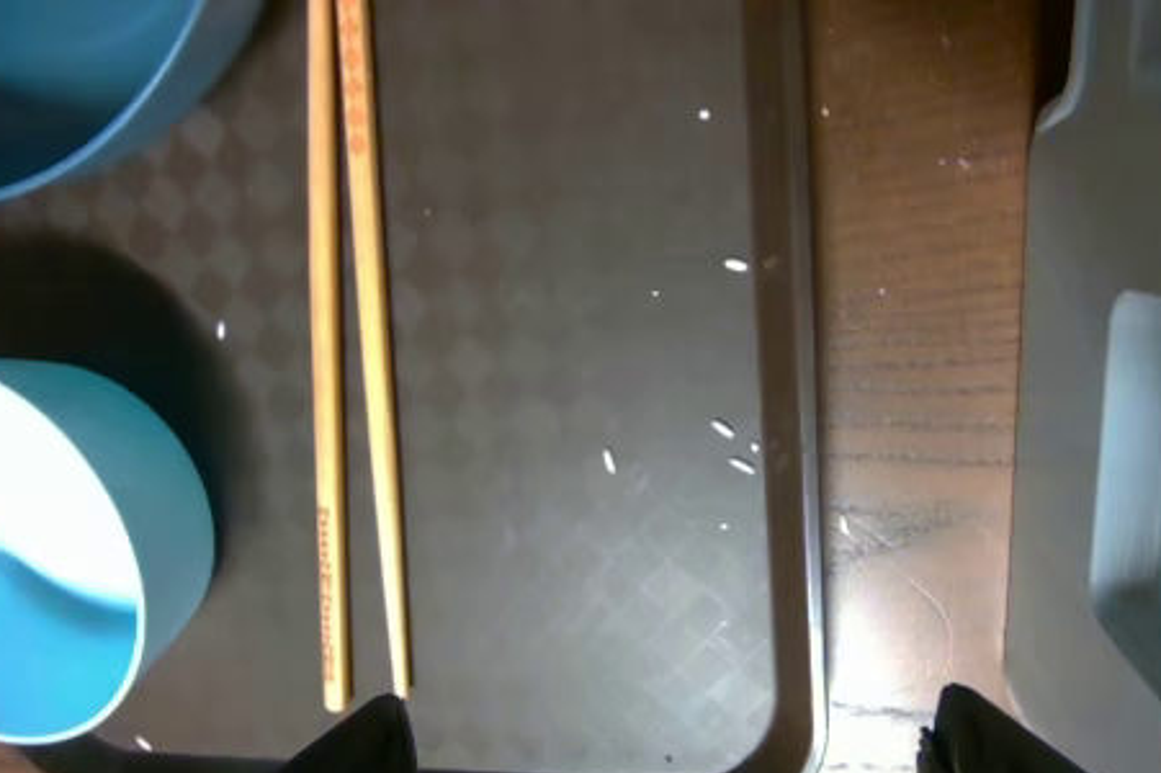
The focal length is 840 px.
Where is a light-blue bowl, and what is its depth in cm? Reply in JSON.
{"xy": [27, 519], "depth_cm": 28.4}
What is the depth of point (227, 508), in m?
0.27
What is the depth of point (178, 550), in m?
0.25
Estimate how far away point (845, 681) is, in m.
0.25
